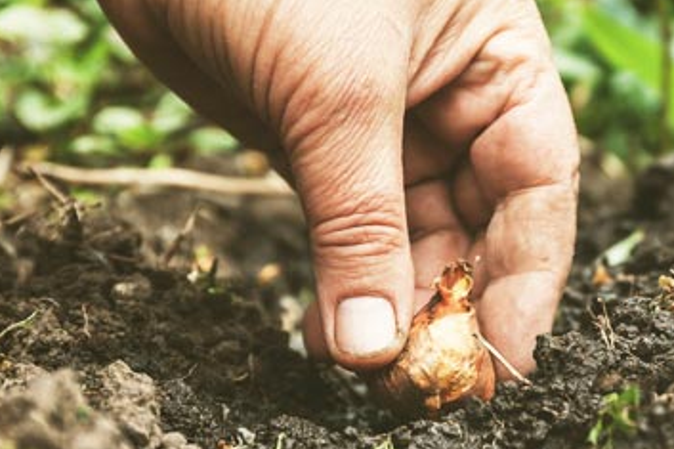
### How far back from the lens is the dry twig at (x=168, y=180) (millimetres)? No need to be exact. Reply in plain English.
About 507 mm.

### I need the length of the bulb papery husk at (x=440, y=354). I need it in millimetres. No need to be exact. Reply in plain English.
About 39 mm.

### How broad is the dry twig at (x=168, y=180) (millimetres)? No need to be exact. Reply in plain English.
Somewhere near 6 mm.

